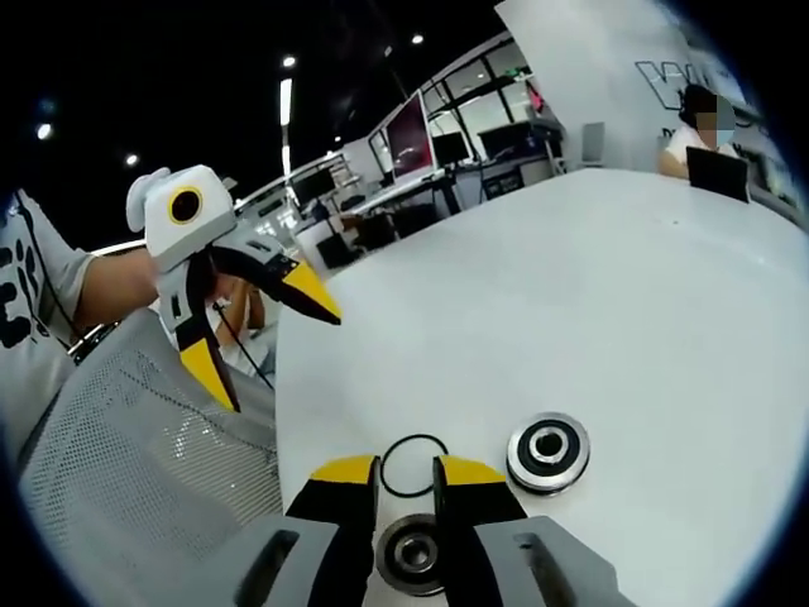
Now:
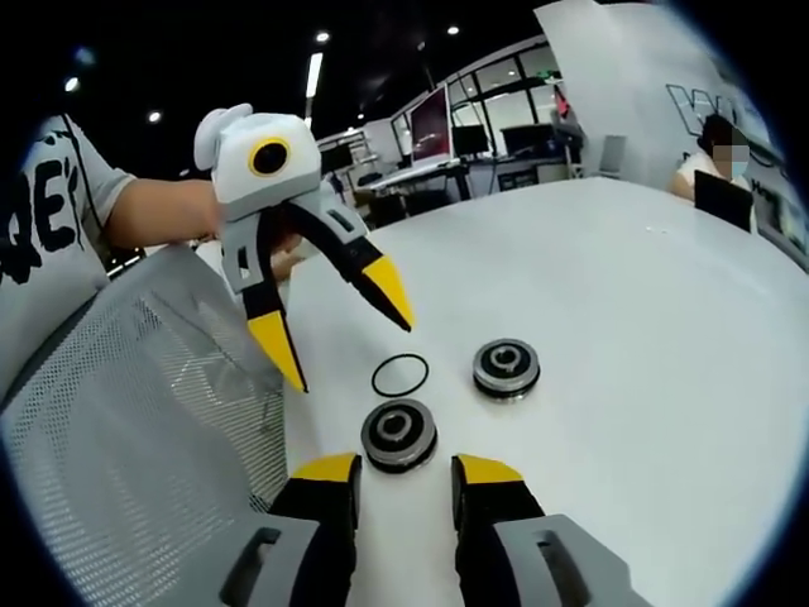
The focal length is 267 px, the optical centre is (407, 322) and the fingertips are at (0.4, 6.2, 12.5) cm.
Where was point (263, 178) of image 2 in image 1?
[183, 226]
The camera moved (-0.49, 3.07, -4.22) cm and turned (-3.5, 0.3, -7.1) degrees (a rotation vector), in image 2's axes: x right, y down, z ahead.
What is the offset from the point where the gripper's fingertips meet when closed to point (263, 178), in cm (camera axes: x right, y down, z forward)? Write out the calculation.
Same point in image 1: (183, 226)
Lens distortion: too large to triangulate
Depth by eye ≈ 13.8 cm
Right of the camera ≈ -9.4 cm
Down from the camera ≈ -9.4 cm
From the fingertips = (right, down, depth) - fingertips = (-9.4, -9.4, 13.8) - (0.4, 6.2, 12.5) = (-9.8, -15.6, 1.3) cm
Between the fingers? no
